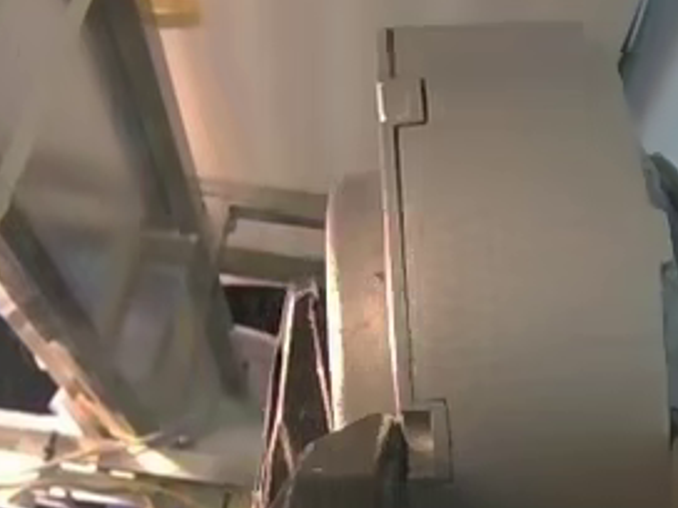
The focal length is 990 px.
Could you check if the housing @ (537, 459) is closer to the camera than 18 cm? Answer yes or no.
Yes
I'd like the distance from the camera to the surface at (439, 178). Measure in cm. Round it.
Roughly 10 cm
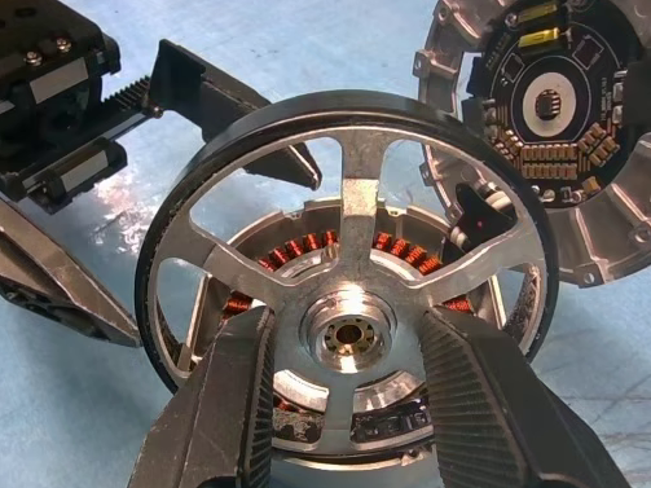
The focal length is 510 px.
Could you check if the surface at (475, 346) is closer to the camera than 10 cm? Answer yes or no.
Yes
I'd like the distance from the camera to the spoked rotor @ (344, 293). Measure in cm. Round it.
Roughly 10 cm
